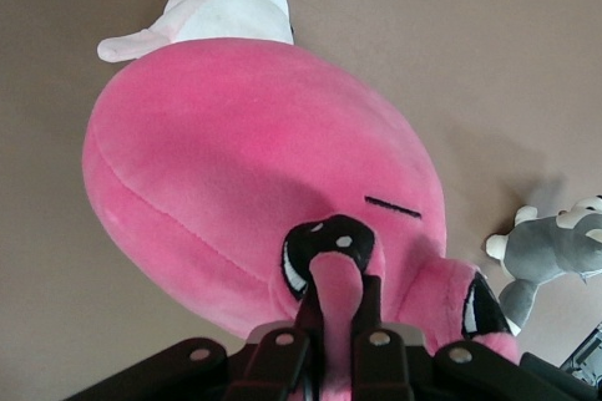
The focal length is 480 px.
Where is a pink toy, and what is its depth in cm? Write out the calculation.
Position in the image: (252, 174)
Opposite edges: (231, 332), (394, 108)
Span in pixels = √((394 − 231)² + (332 − 108)²) = 277 px
True span ≈ 12.2 cm
Distance from the camera = focal length × true span ÷ span in pixels = 480 × 12.2 ÷ 277 = 21.1 cm
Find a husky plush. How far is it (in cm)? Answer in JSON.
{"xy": [582, 240], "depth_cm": 69.0}
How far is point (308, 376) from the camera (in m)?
0.118
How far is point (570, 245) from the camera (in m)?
0.702
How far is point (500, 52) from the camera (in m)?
0.645
